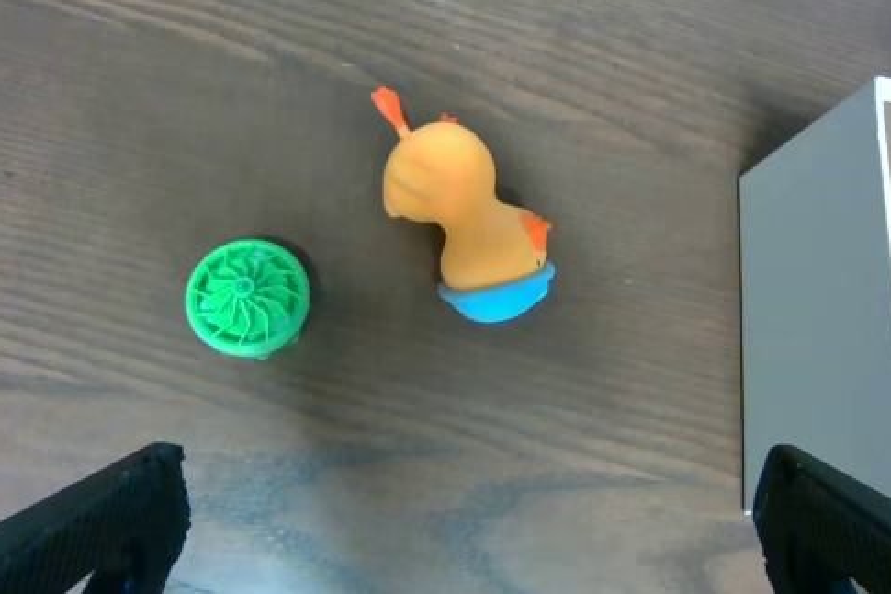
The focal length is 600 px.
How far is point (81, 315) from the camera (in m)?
0.266
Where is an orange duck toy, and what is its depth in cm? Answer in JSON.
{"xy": [441, 170], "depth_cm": 26.7}
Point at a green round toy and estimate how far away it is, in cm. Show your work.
Pixel: (248, 295)
Endpoints: (186, 298), (309, 298)
Size in the image = 309 - 186 = 123 px
Real size ≈ 5.1 cm
Distance = focal length * real size / size in the image = 600 * 5.1 / 123 = 24.9 cm
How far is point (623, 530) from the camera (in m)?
0.280
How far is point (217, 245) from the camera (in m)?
0.287
